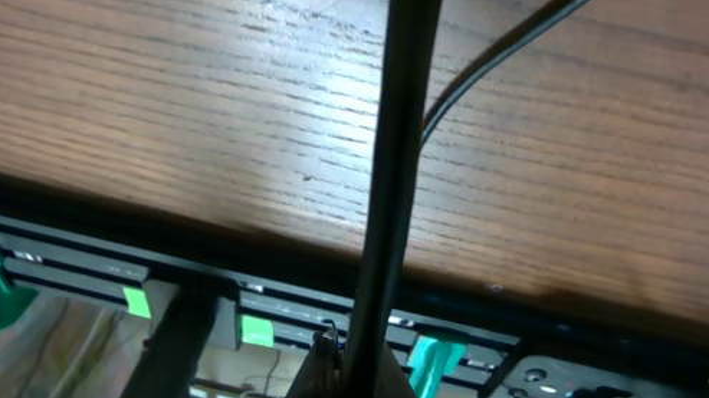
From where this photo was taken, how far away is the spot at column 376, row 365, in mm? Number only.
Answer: 75
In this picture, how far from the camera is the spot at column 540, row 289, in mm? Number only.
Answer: 213
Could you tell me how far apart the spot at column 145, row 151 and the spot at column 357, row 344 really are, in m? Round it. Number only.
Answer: 0.16
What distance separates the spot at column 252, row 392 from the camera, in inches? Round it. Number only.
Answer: 79
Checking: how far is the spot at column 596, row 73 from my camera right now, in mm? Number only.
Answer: 145
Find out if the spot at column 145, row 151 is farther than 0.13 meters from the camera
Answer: yes
